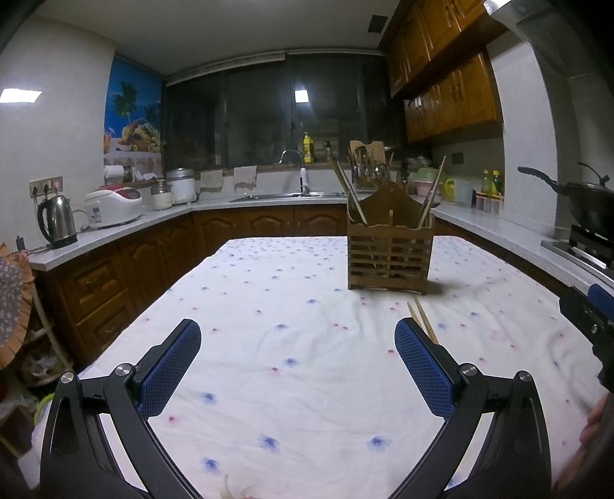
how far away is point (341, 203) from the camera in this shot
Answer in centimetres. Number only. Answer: 140.3
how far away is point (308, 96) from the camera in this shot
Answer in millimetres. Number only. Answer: 1848
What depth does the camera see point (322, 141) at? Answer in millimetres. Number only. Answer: 1926
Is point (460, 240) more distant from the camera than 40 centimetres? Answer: yes
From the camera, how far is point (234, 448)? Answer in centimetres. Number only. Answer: 13.6
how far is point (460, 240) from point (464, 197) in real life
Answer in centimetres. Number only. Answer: 63.4
